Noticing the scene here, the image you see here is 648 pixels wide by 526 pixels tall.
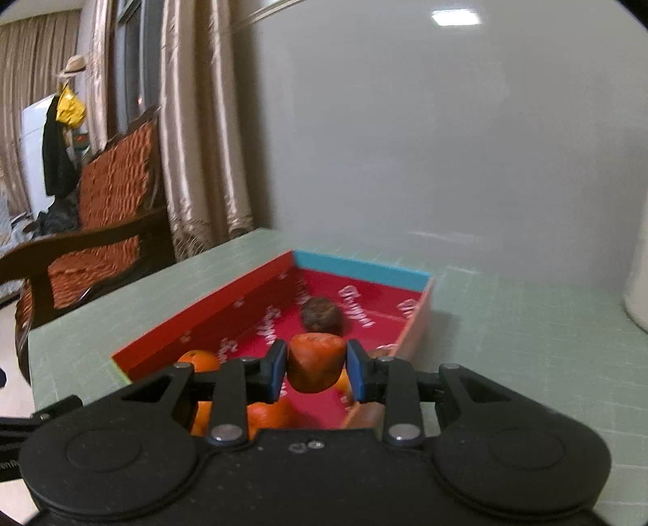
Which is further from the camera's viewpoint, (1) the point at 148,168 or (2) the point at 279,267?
(1) the point at 148,168

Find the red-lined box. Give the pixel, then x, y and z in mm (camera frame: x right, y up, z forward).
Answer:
(202, 313), at (-102, -35, 255)

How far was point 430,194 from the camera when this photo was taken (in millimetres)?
461

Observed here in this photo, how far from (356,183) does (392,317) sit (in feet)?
1.05

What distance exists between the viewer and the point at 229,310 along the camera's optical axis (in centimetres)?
28.2

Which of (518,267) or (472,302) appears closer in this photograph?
(472,302)

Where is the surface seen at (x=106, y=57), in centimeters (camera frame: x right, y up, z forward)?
(-133.8, 138.7, 117.3)

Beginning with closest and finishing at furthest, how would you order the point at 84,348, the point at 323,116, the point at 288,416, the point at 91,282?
the point at 288,416 → the point at 84,348 → the point at 323,116 → the point at 91,282

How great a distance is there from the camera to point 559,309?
27.9cm

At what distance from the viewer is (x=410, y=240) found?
20.28 inches

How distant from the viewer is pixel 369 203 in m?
0.54

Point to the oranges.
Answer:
[198,360]

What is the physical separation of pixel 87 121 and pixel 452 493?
2426mm

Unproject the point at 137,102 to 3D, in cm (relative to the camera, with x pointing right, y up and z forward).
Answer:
(-115.0, 111.2, 145.1)

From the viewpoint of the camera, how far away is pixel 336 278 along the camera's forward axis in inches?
13.12

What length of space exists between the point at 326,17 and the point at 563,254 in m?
0.60

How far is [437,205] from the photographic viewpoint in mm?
461

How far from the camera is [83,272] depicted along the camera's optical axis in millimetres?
939

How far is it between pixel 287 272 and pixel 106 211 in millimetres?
1151
